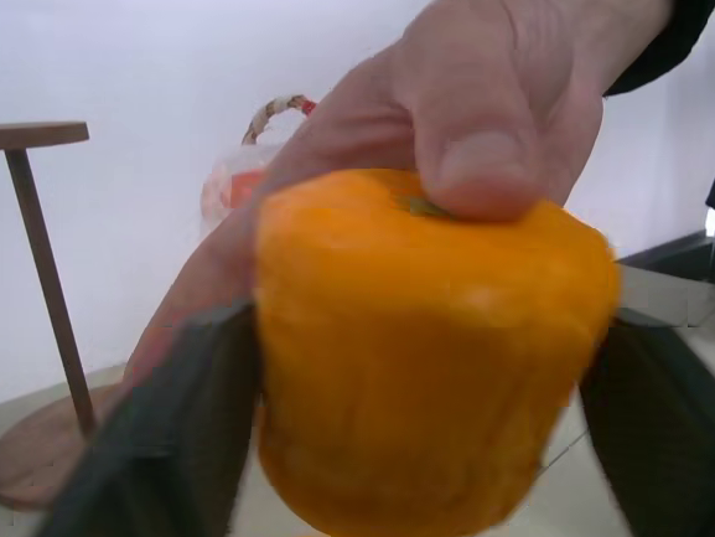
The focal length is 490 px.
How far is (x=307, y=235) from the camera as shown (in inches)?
2.94

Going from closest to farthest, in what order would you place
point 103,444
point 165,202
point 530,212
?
1. point 103,444
2. point 530,212
3. point 165,202

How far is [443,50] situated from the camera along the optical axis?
105 millimetres

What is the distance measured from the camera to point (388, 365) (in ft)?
0.237

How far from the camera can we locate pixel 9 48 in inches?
16.97

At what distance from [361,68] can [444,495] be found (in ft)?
0.346

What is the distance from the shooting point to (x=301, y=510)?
0.093 meters

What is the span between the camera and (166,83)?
0.507 metres

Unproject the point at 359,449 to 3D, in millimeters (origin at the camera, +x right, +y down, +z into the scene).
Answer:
(0, 30, 81)

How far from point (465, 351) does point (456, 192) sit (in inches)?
1.06

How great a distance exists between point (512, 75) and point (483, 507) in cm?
8.5

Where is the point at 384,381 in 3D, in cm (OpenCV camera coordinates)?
(0.4, 1.7, 7.4)

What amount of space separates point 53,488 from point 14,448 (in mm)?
73

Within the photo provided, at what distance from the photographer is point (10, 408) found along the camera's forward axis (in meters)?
0.465

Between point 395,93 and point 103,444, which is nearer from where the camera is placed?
point 103,444

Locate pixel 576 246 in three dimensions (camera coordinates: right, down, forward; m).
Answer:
(0.035, -0.004, 0.076)

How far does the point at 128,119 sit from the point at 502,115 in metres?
0.495

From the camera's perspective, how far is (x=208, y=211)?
1.332 feet

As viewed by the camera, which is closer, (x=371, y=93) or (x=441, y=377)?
(x=441, y=377)

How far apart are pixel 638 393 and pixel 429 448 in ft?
0.109

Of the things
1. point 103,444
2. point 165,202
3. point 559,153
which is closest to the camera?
point 103,444

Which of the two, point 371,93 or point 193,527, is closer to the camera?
point 193,527

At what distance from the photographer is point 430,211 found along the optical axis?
8.2 cm
